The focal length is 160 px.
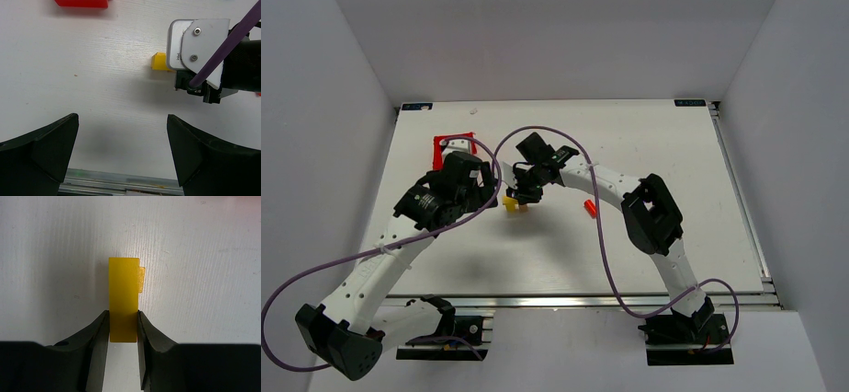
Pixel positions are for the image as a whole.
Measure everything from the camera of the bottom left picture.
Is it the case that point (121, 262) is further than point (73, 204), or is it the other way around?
point (73, 204)

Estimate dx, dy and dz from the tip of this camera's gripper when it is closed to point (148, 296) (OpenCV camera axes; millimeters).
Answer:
(29, -16, 56)

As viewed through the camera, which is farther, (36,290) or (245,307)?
(245,307)

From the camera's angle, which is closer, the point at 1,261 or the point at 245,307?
the point at 1,261

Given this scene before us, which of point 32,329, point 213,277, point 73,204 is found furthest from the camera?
point 213,277

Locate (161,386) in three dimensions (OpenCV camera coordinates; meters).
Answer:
(0.011, 0.032, 0.056)

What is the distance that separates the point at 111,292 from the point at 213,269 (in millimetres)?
152

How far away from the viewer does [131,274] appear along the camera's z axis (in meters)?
0.132

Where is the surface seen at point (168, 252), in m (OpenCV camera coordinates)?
(0.047, -0.055, 0.198)

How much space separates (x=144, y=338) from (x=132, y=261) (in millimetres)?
68

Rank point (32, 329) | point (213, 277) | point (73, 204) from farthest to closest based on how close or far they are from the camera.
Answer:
1. point (213, 277)
2. point (32, 329)
3. point (73, 204)

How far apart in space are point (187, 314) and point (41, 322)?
0.618ft

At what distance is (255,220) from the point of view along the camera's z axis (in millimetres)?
205

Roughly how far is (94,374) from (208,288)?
0.188 m

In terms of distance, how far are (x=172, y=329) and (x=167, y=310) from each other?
1.16 inches

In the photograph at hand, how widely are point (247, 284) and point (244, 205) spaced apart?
0.333 ft

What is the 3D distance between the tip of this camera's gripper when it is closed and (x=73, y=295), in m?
0.078

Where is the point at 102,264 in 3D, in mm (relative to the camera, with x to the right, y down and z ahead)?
(-34, -37, 189)

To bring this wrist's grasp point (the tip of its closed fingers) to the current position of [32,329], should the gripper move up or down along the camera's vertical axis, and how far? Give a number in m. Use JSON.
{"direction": "down", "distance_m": 0.023}

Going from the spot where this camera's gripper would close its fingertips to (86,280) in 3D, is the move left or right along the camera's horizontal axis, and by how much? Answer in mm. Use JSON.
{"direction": "left", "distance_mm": 46}

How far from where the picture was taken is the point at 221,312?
0.226 meters

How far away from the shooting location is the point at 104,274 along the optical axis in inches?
7.55

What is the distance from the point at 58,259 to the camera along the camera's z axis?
0.595 feet

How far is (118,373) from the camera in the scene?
222 millimetres

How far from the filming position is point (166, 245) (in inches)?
7.70

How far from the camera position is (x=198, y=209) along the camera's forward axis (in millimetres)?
192

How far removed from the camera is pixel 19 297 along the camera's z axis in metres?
0.184
